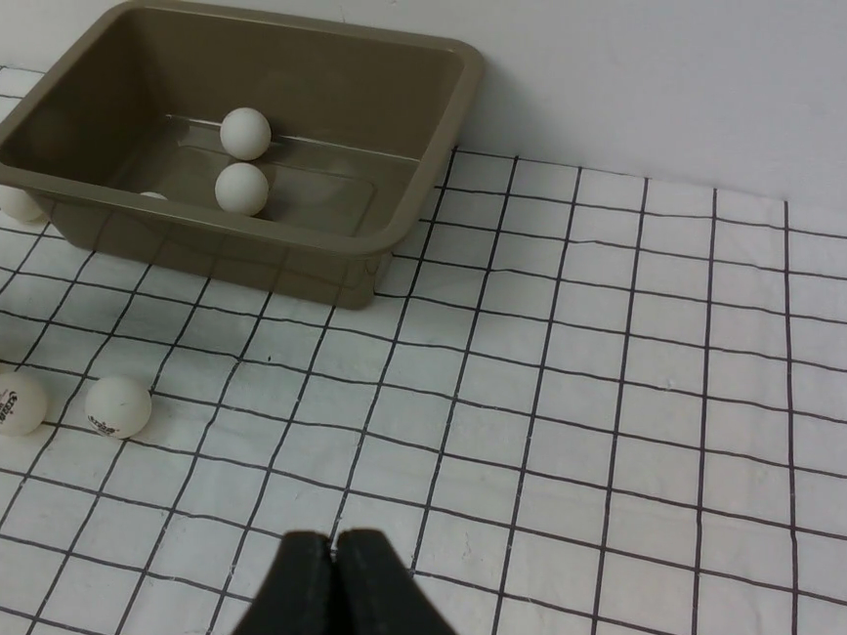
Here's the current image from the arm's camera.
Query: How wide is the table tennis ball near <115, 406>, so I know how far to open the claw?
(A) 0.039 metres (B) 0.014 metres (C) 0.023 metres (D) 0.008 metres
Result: A
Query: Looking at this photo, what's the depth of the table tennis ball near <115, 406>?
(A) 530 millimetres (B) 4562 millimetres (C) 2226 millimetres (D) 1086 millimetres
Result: A
